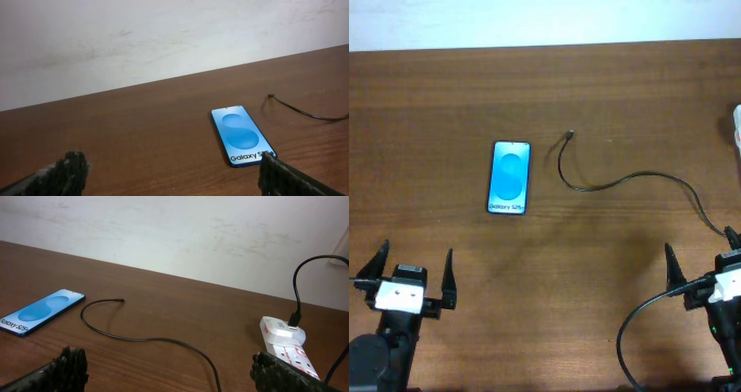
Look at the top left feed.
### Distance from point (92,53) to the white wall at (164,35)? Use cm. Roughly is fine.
23 cm.

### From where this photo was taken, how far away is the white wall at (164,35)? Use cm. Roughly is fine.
56 cm.

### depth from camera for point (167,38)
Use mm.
567 mm.

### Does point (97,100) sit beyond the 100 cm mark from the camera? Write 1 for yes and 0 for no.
0

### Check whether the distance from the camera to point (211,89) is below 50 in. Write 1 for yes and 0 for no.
1

